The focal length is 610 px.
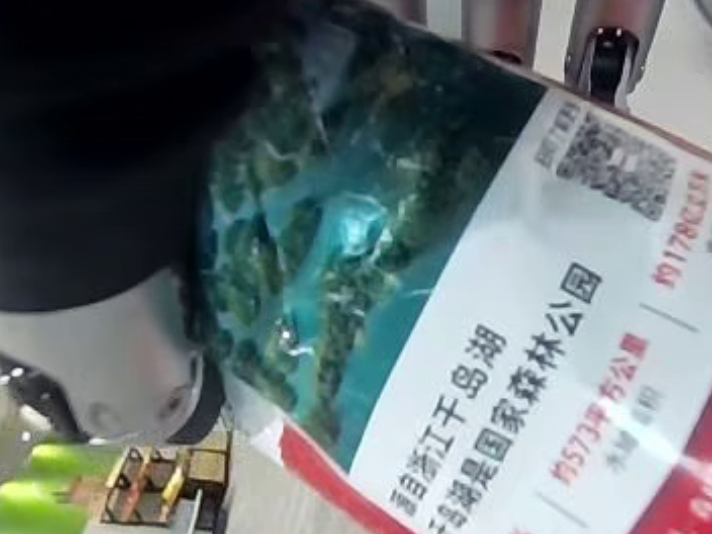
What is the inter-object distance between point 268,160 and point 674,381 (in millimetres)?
51

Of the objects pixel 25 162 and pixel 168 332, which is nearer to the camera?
pixel 25 162

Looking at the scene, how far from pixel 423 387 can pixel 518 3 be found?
0.10 metres

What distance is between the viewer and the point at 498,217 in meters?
0.07

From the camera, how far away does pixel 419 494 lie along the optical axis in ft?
0.24

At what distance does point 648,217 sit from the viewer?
0.214 ft

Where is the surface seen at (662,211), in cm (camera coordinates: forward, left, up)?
(6.5, -3.4, 0.6)

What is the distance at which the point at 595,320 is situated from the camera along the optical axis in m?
0.06

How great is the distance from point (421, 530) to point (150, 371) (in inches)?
1.56

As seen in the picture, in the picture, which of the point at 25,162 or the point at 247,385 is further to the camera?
the point at 247,385

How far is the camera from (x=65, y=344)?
0.248 ft

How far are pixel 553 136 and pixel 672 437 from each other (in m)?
0.04

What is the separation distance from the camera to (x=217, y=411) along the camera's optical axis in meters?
0.10

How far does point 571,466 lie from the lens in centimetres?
6.5

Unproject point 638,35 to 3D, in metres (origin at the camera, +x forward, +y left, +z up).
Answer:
(0.117, -0.057, 0.047)

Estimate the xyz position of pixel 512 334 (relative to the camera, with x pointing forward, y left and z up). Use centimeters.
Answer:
(6.5, -1.7, -0.7)

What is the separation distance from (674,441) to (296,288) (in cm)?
4.4

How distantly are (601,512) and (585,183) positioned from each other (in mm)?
36

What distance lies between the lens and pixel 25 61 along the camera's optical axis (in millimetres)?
49

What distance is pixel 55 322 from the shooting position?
72 millimetres
